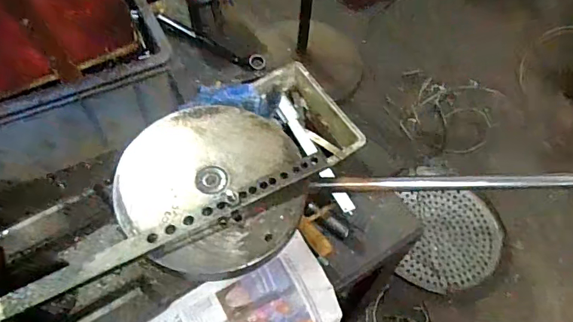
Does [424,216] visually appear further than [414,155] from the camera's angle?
No

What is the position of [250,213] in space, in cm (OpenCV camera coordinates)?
(-3.5, 5.2, 43.6)

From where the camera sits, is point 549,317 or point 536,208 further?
point 536,208

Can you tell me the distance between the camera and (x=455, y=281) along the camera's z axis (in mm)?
1304

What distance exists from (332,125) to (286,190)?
0.234m

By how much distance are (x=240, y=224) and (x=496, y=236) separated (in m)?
1.176

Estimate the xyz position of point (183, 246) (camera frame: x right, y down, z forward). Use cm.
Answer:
(-9.6, 8.0, 41.7)

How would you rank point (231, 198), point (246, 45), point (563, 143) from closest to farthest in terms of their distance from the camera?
1. point (231, 198)
2. point (246, 45)
3. point (563, 143)

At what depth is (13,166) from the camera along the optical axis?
58.0 cm

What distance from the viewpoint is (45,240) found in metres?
0.448

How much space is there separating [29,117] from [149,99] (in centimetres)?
14.3

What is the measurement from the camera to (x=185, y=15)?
0.785 m

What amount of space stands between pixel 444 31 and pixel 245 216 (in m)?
1.634

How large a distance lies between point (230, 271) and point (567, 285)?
1339mm

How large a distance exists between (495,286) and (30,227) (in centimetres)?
124.8

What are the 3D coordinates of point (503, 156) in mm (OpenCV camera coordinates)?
(786, -16, 1621)

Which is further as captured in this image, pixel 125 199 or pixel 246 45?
pixel 246 45

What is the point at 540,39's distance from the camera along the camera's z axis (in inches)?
69.37

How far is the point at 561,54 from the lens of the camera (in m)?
1.751

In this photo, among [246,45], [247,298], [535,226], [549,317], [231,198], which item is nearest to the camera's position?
[231,198]

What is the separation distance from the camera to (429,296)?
1.273 m

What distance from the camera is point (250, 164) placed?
47.0 cm

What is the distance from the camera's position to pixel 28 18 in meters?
0.460
